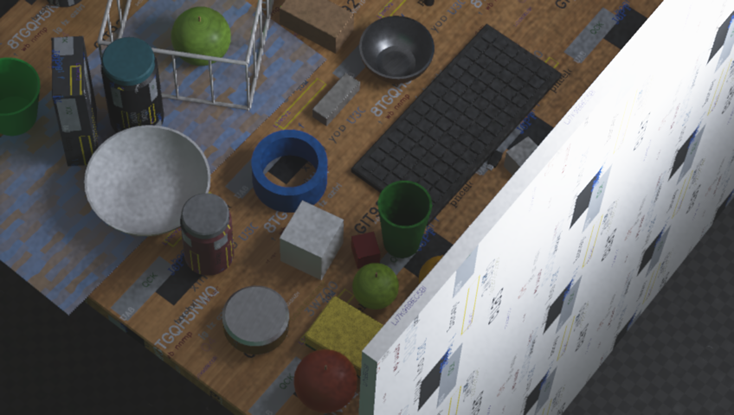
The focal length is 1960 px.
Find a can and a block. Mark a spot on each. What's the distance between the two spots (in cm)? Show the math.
Can: at (255, 320), depth ≈ 248.0 cm
Block: at (336, 99), depth ≈ 265.4 cm
Difference in the image plane ≈ 30.5 cm
Depth difference = 265.4 - 248.0 = 17.4 cm
Distance = √(difference in the image plane² + depth difference²) = √(30.5² + 17.4²) = 35.1 cm
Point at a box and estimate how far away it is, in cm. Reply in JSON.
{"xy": [74, 99], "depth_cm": 247.1}
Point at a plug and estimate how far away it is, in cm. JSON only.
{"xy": [494, 160], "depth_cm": 263.3}
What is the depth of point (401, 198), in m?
2.530
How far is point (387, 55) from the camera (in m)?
2.710
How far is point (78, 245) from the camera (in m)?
2.562
